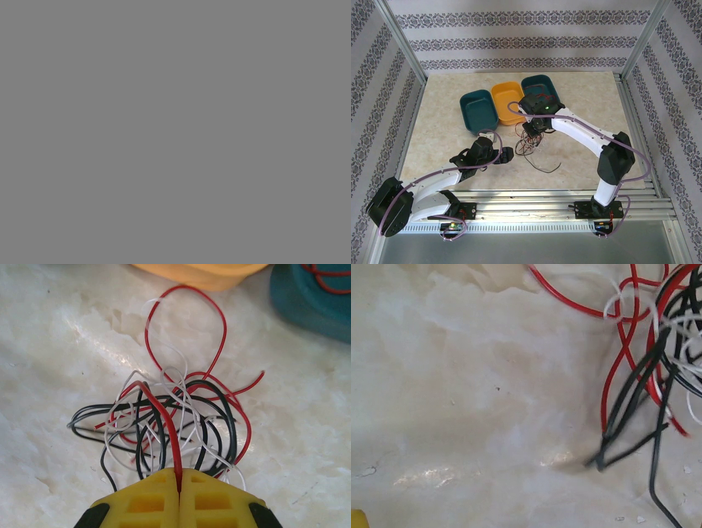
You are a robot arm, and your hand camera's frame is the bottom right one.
Prompt: Tell me how far into the scene the surface at x=404, y=388 sits, measured from the camera.
Response: 153 mm.

Prompt: Which is farther from the spot the photo was taken from, the surface at x=447, y=504 or the surface at x=540, y=445?
Response: The surface at x=540, y=445.

Prompt: what is distance of the surface at x=694, y=407 to the camera
Response: 242 mm.

Prompt: Report the depth value at the surface at x=489, y=351.
Response: 177 mm.

Prompt: need distance the surface at x=404, y=388 to the surface at x=694, y=407
Response: 202 mm.

Prompt: Tell me how far into the scene the surface at x=432, y=497 sits, measured from the camera.
Response: 147 mm.

Prompt: Camera distance of the surface at x=423, y=421?
Response: 154 mm.

